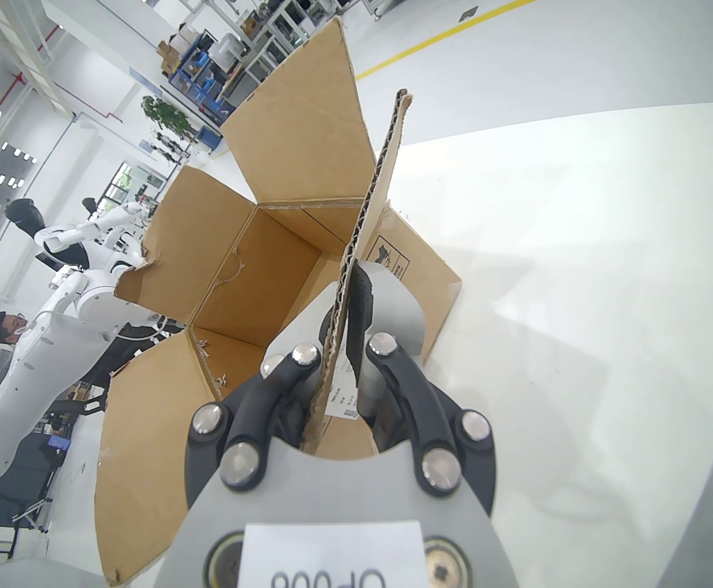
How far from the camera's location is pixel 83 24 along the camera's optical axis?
3568 mm

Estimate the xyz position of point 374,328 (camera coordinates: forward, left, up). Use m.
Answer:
(0.093, -0.009, -0.016)

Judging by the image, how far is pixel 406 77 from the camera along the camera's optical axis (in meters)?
1.869

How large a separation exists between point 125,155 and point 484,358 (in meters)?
8.081

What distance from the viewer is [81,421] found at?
370.3 centimetres

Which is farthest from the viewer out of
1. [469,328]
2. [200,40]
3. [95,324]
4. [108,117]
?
[108,117]

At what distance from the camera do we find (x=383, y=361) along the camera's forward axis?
0.080m

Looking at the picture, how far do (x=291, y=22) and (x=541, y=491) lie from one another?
18.205ft

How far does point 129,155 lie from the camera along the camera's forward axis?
577.3 centimetres

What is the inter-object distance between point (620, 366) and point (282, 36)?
18.435ft

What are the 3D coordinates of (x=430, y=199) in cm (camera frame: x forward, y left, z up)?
(41.1, -12.9, 13.1)

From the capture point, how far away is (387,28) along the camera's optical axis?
2529 mm

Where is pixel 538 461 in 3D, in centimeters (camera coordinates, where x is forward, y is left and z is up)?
(20.4, -15.7, -14.6)

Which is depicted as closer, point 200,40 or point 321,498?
point 321,498

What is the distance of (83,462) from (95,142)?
6346 mm

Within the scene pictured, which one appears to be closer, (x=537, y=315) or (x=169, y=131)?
(x=537, y=315)

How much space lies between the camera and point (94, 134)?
18.034ft

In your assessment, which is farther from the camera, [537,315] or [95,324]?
[95,324]

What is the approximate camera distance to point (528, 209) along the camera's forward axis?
299 mm

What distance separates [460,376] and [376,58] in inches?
119.90

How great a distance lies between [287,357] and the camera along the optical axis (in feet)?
0.280

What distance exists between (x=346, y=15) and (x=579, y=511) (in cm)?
555.9

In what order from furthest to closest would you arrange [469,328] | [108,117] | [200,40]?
1. [108,117]
2. [200,40]
3. [469,328]
